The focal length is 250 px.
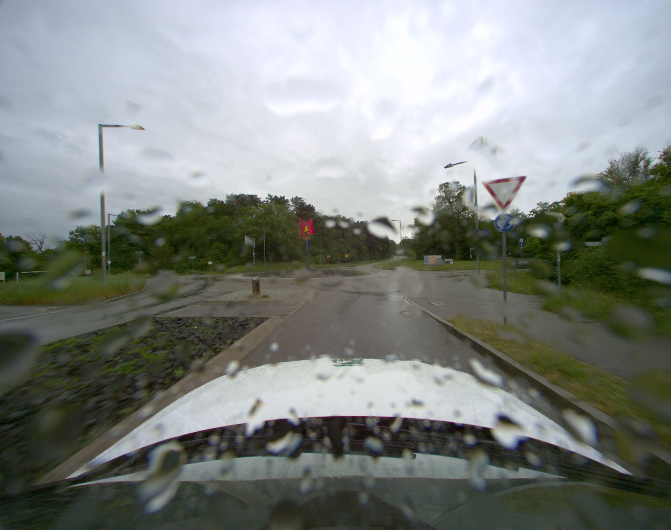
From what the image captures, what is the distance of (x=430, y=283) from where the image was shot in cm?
1664

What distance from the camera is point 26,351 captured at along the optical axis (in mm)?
4110

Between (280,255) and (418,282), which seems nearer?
(418,282)

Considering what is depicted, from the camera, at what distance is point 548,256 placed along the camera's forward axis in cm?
1972

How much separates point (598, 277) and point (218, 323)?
12.7 metres

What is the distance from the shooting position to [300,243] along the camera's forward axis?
6214cm

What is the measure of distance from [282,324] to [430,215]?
68606mm

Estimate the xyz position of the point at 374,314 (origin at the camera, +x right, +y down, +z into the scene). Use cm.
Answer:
(104, 152, 755)

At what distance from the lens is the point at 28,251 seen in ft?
234

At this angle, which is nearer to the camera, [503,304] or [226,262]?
[503,304]

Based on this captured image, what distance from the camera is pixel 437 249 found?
7838cm

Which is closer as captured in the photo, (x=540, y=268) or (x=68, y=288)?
(x=68, y=288)

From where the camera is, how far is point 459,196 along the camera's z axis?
586 cm

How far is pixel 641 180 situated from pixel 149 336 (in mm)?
42976

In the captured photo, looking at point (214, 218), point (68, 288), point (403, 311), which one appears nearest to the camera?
point (403, 311)

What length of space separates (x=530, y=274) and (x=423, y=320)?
18595 mm

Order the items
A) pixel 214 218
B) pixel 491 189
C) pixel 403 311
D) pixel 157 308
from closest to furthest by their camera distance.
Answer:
pixel 491 189 < pixel 403 311 < pixel 157 308 < pixel 214 218

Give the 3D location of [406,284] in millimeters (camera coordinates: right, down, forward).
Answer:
(4555, 1404, 17195)

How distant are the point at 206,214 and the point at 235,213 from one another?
22.4ft

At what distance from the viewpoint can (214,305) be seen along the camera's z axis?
373 inches

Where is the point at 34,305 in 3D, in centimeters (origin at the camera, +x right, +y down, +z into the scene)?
(-1196, 161, 981)

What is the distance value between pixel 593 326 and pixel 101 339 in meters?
10.3

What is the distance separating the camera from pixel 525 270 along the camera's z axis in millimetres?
20717
